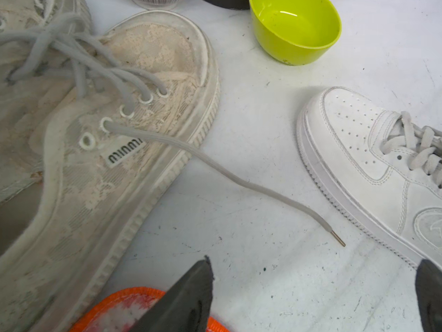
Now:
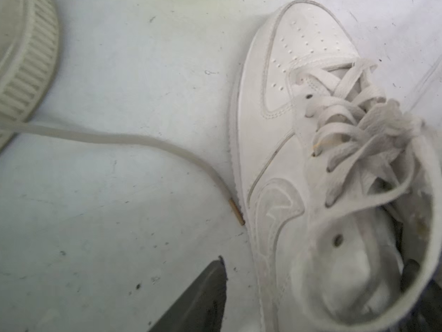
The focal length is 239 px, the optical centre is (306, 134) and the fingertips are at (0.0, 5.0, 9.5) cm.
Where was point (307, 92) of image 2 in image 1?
[395, 154]
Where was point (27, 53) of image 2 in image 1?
[213, 103]
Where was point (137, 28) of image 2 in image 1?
[259, 89]
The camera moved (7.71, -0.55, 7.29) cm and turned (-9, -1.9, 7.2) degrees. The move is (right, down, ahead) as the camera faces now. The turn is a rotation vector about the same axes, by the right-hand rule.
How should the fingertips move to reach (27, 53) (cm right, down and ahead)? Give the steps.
Same point in image 1: (213, 103)
Lens distortion: small
Corrected for the turn = (213, 103) rotated by (9, 1.9, -7.2) degrees = (214, 76)
Shift in x = 214 - 27 = 187 px
Pixels from centre = 214 - 306 = -92 px
Depth = (focal length * move right - pixels from centre * move ahead) / shift = (239 * 7.71 - (-92) * 7.29) / 187 = (1842.69 - (-670.68)) / 187 = 2513.37 / 187 = 13.4 cm
Right of the camera ≈ -15.8 cm
Down from the camera ≈ -4.3 cm
From the fingertips = (right, down, depth) - fingertips = (-15.8, -4.3, 13.4) - (0.0, 5.0, 9.5) = (-15.8, -9.3, 3.9) cm
Would closing now pinch that exact spot? no
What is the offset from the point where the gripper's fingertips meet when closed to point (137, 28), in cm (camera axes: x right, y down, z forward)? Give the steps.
Same point in image 1: (259, 89)
Lens distortion: small
Corrected for the turn = (259, 89) rotated by (9, 1.9, -7.2) degrees = (258, 55)
Shift in x = 258 - 137 = 121 px
Pixels from centre = 258 - 306 = -48 px
Depth = (focal length * move right - pixels from centre * move ahead) / shift = (239 * 7.71 - (-48) * 7.29) / 121 = (1842.69 - (-349.92)) / 121 = 2192.61 / 121 = 18.1 cm
Right of the camera ≈ -12.9 cm
Down from the camera ≈ -7.6 cm
From the fingertips = (right, down, depth) - fingertips = (-12.9, -7.6, 18.1) - (0.0, 5.0, 9.5) = (-12.9, -12.6, 8.6) cm
Would closing now pinch that exact spot? no
